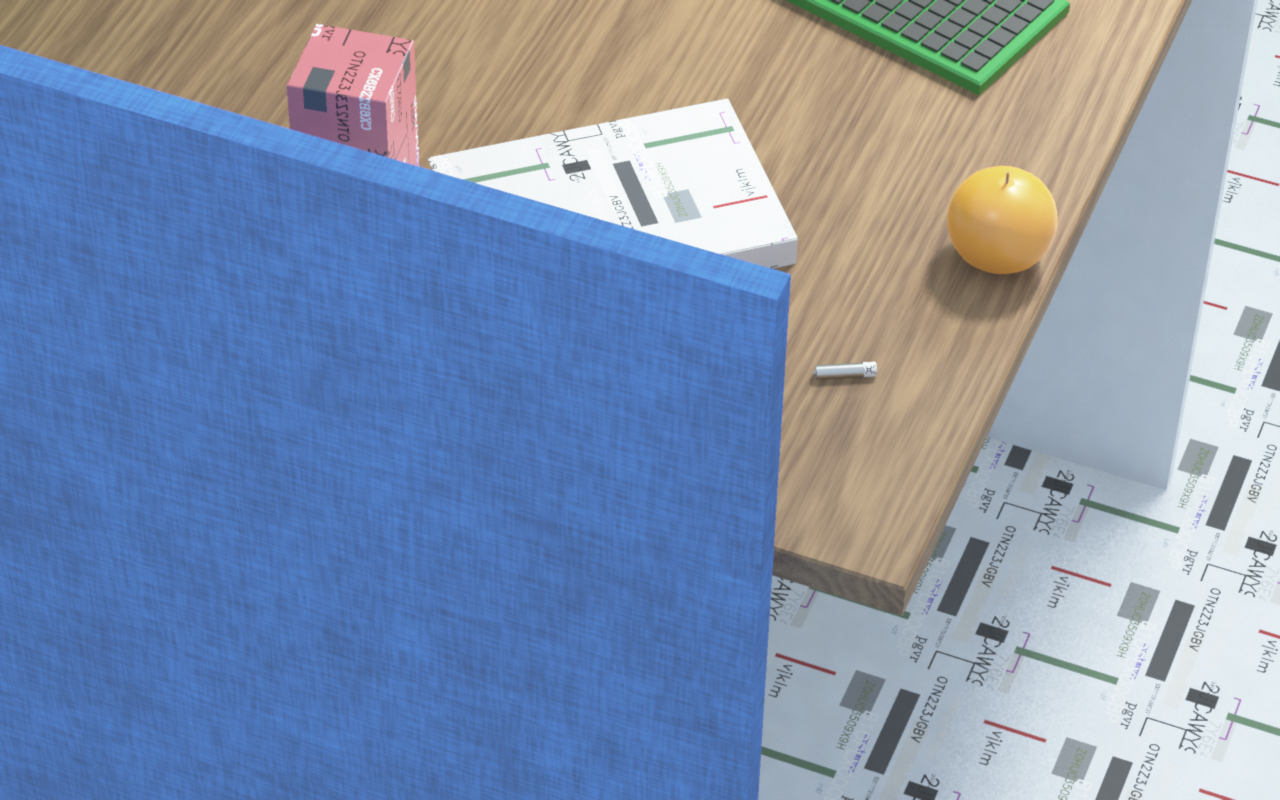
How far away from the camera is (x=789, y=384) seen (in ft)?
8.343

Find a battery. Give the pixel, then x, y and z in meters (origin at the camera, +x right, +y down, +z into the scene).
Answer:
(845, 370), at (0.148, -0.021, 2.541)

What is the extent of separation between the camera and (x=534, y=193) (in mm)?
2643

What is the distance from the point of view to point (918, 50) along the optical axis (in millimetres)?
2783

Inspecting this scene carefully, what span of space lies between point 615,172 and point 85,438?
0.700m

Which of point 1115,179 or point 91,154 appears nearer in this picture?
point 91,154

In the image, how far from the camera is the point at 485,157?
8.760 ft

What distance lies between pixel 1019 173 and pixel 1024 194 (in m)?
0.023

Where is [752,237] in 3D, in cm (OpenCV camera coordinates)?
(8.3, -12.0, 261.3)

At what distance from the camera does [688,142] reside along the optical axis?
2685mm

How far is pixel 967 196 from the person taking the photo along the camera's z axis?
2589 millimetres

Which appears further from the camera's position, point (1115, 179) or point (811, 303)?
point (1115, 179)

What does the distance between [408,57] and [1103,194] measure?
112.6 cm

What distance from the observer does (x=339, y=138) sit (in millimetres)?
2476

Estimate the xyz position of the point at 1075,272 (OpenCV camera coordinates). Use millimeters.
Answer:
(433, -127, 3509)

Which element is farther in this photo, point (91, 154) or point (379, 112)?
point (379, 112)

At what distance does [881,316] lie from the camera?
8.508 ft

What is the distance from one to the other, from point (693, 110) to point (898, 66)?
0.611ft
